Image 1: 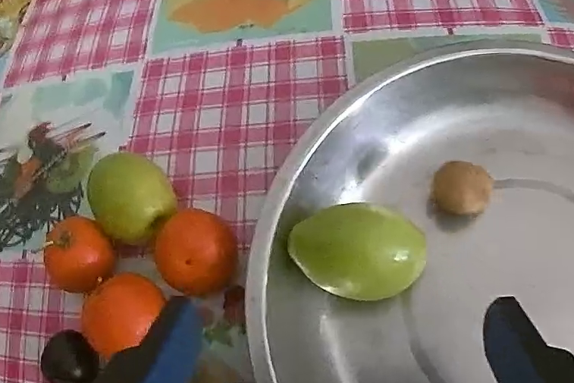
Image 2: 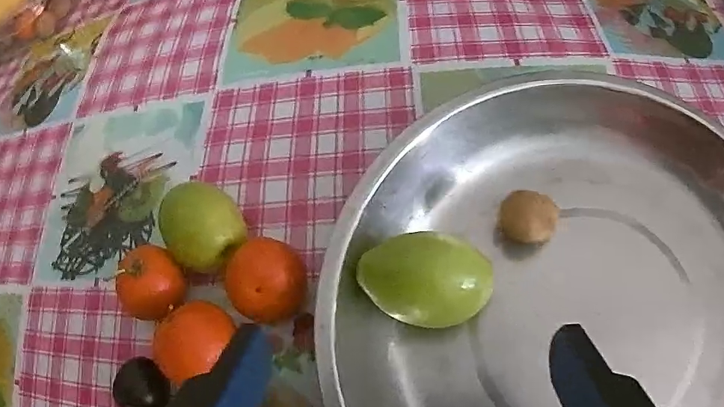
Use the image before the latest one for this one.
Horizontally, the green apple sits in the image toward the left.
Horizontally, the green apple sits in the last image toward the left.
